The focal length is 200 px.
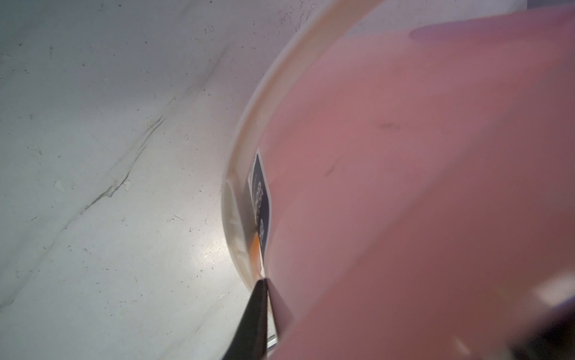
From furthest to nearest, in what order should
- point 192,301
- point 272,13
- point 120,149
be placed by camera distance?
point 192,301 > point 272,13 > point 120,149

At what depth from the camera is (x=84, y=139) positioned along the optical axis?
0.20 meters

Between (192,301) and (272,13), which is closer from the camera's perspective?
(272,13)

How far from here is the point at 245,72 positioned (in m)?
0.24

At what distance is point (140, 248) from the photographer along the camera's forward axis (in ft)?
0.76

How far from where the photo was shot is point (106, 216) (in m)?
0.21

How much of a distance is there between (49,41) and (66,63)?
0.02 meters

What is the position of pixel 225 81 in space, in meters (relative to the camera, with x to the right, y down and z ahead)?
(-0.066, -0.103, 0.231)

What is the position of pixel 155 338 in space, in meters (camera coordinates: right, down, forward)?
(-0.162, 0.191, 0.254)

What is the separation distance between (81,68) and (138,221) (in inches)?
5.87

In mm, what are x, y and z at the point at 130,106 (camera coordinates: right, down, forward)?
(-157, -68, 206)

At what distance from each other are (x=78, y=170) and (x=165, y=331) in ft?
0.68

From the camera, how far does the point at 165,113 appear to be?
21.7cm

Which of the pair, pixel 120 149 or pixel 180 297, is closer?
pixel 120 149

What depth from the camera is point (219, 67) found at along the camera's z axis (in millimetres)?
227

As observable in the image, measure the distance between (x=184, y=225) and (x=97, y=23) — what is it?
0.671ft

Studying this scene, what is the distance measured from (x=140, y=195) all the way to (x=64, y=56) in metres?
0.14

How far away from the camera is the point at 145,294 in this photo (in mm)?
241

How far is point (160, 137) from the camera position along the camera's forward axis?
0.22 metres

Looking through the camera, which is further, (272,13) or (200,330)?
(200,330)

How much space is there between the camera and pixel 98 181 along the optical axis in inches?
8.18

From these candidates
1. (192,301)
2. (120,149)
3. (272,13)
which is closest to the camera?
(120,149)

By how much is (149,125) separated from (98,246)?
0.13 meters
